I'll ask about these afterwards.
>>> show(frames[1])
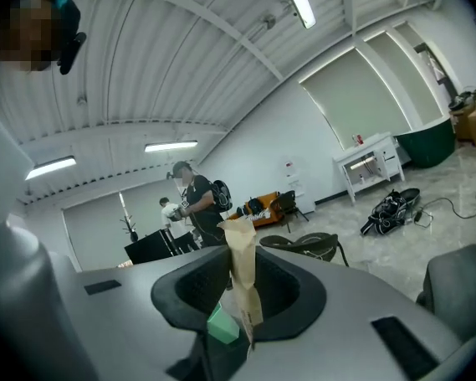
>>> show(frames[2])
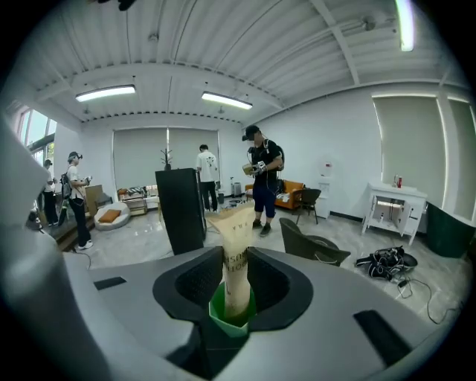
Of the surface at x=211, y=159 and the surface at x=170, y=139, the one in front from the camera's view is the surface at x=211, y=159.
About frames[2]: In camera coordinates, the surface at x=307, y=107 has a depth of 213 cm.
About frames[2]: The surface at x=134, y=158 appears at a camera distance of 266 cm.
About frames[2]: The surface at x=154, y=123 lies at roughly 264 cm from the camera.
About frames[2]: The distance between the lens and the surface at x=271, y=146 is 136 cm.
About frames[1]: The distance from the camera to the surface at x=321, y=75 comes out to 174 cm.
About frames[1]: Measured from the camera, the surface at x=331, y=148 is 209 cm away.
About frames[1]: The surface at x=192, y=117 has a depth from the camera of 238 cm.
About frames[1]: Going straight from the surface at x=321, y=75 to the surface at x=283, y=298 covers 342 cm.
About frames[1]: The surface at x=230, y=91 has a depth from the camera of 213 cm.
